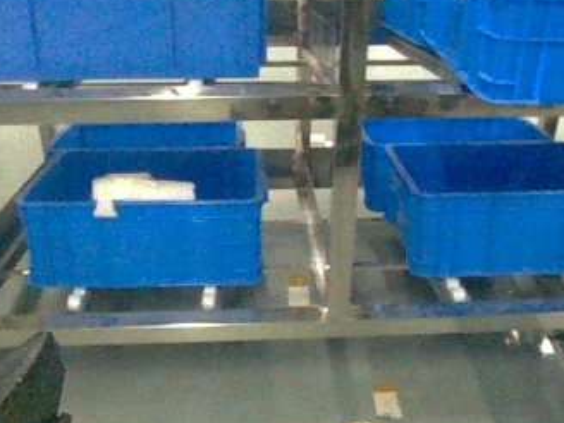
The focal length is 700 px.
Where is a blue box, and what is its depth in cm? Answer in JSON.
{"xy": [21, 16], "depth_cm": 95.5}
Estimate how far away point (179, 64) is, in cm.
99.6
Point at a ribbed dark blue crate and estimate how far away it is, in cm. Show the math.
Pixel: (162, 243)
Opposite edges: (23, 220), (260, 217)
Apparent size = √((260 − 23)² + (220 − 217)²) = 237 px
True size ≈ 40.7 cm
Distance = focal length × true size ÷ apparent size = 700 × 40.7 ÷ 237 = 120.2 cm
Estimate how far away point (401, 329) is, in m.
1.21
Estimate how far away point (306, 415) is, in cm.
135.2
